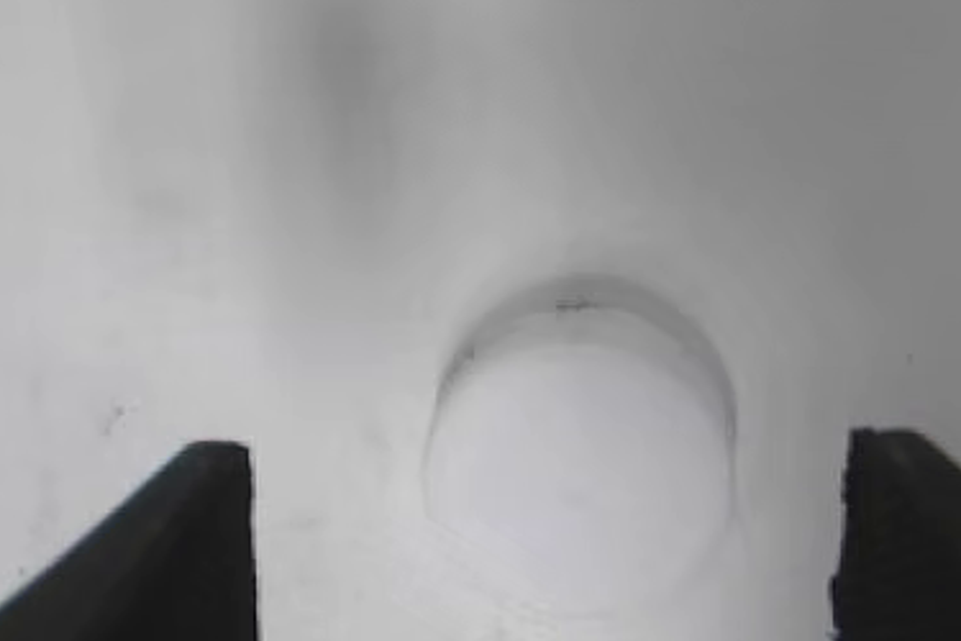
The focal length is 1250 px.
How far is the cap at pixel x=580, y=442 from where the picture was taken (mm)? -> 156
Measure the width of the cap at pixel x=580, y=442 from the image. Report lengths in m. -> 0.038
